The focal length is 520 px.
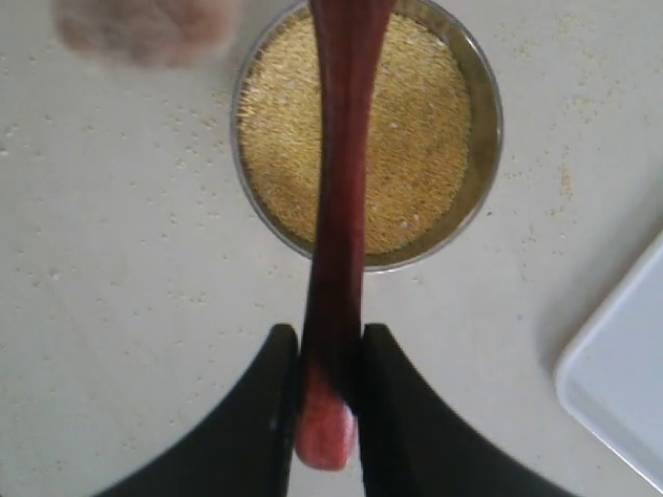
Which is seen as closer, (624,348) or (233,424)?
(233,424)

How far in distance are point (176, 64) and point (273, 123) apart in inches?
3.06

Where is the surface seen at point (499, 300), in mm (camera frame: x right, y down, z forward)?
(115, 35, 356)

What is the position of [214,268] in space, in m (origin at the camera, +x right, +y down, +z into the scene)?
(-0.071, 0.012, 0.317)

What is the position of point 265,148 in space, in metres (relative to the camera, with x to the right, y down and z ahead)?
(-0.033, -0.051, 0.259)

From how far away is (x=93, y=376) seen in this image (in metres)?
0.317

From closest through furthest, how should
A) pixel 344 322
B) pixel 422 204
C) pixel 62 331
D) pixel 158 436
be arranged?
pixel 344 322, pixel 422 204, pixel 62 331, pixel 158 436

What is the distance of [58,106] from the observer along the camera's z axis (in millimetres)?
283

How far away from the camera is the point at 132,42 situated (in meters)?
0.283

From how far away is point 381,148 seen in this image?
28.6cm

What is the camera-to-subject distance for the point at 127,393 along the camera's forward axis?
1.059ft

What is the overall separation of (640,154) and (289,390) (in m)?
0.350

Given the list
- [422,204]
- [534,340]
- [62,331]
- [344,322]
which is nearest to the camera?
[344,322]

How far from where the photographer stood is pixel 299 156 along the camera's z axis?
26.6cm

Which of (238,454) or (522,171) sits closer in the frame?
(238,454)

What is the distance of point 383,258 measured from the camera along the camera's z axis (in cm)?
27.5

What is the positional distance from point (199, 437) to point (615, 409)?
1.311 feet

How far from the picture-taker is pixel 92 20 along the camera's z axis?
277mm

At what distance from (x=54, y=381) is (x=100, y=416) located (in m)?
0.035

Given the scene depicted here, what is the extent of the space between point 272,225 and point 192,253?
84mm

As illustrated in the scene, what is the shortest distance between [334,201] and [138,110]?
0.742 ft

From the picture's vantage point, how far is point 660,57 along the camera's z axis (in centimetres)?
34.1

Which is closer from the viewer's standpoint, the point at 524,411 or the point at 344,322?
the point at 344,322
